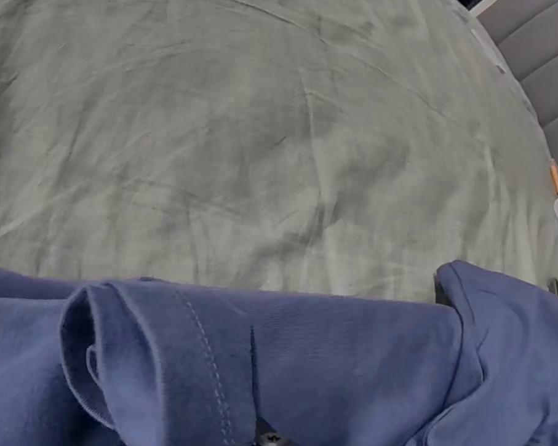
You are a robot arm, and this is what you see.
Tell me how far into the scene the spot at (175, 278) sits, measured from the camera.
0.129 metres
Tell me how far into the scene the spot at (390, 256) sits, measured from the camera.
0.208 metres
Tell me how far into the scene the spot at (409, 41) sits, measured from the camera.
0.395 metres
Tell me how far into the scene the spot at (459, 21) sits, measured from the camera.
0.745 metres
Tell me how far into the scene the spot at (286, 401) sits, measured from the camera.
0.120 metres
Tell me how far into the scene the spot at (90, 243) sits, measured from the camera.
0.114 metres
